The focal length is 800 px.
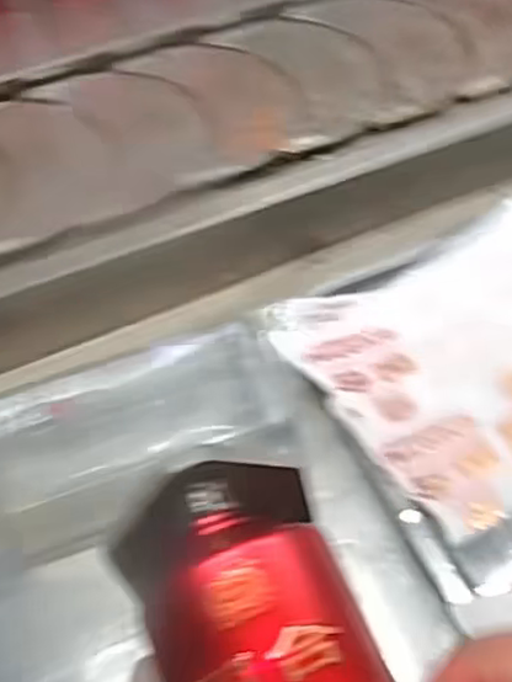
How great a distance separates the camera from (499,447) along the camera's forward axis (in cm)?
46.1

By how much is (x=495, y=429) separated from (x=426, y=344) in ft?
0.25

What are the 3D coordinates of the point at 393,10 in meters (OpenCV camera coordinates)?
(0.122, -0.283, 0.715)

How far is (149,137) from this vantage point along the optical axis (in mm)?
640

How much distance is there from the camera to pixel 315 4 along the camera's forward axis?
73.0cm

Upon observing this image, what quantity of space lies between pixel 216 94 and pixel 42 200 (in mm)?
158

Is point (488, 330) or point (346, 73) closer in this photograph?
point (488, 330)

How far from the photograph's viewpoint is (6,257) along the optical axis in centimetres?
58.6

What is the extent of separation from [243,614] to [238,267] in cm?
35.7

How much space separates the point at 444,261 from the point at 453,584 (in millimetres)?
240

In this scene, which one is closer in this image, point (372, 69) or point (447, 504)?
point (447, 504)

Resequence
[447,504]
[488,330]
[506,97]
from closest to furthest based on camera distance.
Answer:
1. [447,504]
2. [488,330]
3. [506,97]

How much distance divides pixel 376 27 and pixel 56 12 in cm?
28.7

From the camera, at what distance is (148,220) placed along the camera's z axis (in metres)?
0.59

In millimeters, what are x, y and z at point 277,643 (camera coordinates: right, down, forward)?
(8, 108, 278)

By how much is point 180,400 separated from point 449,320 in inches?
7.33

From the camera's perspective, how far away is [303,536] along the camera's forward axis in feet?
1.06

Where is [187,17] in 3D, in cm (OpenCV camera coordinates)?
(-5.4, -27.6, 73.9)

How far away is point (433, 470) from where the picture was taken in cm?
45.1

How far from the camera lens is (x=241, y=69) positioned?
68.0cm

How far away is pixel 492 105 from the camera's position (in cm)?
62.7

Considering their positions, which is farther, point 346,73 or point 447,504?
point 346,73

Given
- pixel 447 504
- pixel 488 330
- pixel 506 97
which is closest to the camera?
pixel 447 504
